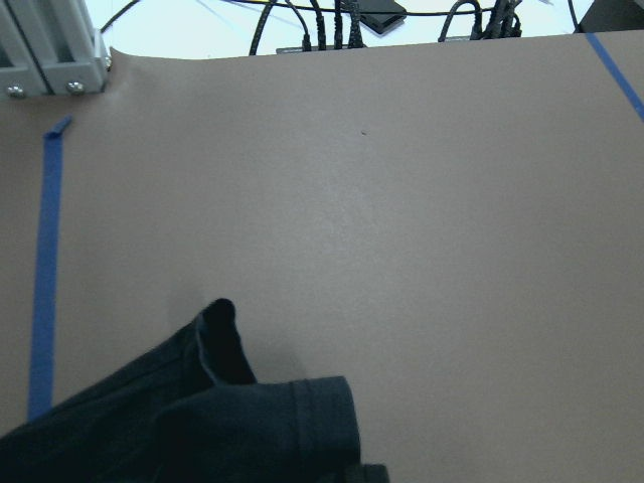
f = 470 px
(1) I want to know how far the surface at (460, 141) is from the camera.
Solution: Around 0.309 meters.
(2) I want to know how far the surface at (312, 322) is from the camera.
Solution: Around 0.236 meters.
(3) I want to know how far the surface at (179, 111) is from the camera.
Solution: Around 0.294 meters.
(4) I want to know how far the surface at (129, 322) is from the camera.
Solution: Around 0.225 meters.
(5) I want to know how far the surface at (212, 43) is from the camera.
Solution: Around 0.481 meters.
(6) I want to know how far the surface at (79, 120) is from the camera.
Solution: Around 0.280 meters.
